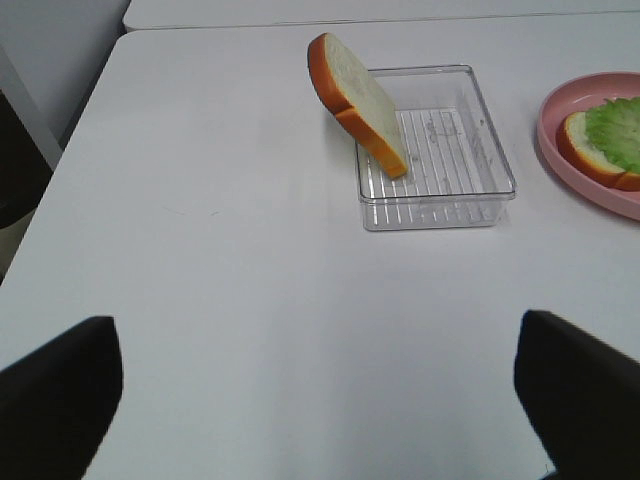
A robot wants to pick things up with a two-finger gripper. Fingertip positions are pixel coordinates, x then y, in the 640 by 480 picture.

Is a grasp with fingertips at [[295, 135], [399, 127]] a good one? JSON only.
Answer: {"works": false, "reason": "misses"}

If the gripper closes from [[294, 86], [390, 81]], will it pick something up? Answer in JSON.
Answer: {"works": true}

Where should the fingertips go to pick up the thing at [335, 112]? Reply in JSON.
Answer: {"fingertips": [[296, 73], [391, 66]]}

